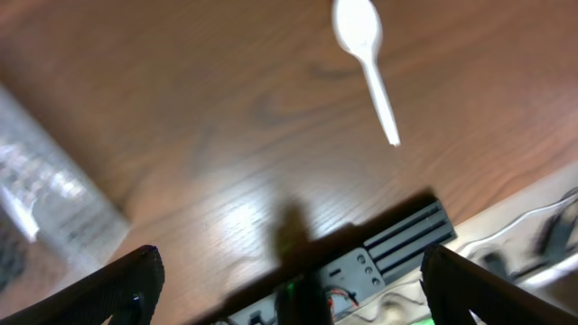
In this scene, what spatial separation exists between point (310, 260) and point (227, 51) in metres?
0.264

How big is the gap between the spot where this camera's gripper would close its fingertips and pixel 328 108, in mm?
249

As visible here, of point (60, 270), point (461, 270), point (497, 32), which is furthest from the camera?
point (60, 270)

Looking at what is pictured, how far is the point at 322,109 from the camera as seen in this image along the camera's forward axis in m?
0.321

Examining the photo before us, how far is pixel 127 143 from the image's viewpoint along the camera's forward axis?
1.047ft

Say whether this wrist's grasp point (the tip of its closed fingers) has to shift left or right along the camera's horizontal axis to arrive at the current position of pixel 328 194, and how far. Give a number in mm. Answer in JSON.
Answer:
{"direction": "right", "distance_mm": 50}

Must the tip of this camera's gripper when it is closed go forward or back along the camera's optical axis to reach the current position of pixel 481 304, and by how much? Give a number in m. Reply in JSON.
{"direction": "back", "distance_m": 0.028}

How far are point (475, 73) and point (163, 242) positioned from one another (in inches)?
16.03

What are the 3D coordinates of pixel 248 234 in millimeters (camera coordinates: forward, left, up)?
(355, 45, -88)

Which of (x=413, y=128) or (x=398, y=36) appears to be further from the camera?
(x=413, y=128)

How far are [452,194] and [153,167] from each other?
1.166 ft

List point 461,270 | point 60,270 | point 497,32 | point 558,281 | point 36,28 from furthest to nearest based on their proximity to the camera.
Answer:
point 558,281 → point 60,270 → point 497,32 → point 36,28 → point 461,270

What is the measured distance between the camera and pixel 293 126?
32.4cm

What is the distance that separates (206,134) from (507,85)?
13.34 inches

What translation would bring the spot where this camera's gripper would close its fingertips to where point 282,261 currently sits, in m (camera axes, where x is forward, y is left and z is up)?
(0.272, 0.005, -0.091)

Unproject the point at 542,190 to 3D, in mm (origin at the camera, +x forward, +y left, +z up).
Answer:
(360, -318, -36)

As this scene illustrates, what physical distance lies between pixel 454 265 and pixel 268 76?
0.267m

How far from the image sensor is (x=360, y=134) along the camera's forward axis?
33.0 cm

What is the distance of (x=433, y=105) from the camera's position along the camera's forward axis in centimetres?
32.6

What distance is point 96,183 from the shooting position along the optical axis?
1.080 feet

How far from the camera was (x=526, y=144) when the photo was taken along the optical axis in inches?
13.54

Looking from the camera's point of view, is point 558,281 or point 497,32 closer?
point 497,32

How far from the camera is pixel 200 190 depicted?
33.7cm

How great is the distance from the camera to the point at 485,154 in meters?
0.344

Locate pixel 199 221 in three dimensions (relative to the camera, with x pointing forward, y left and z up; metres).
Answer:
(0.347, 0.103, -0.072)

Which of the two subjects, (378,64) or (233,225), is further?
(233,225)
